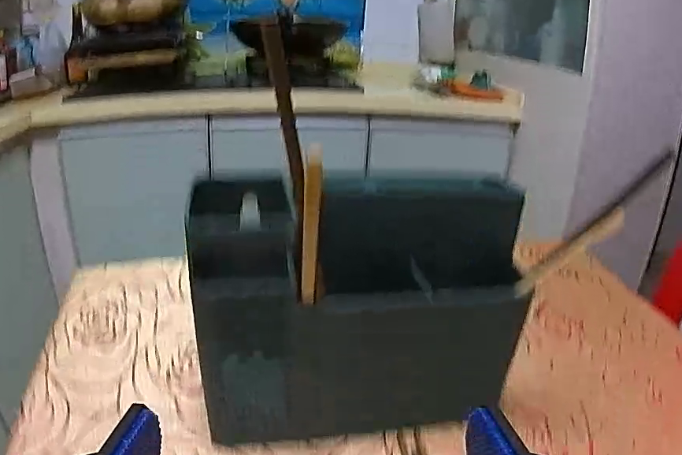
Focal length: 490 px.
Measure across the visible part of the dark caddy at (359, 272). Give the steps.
Actual span ≈ 17.4 cm
Edges: (350, 172), (375, 433)
Span in pixels = sqrt((375 - 350)^2 + (433 - 172)^2) = 262 px
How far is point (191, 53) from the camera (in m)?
1.426
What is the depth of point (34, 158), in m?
1.005
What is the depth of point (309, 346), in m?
0.276
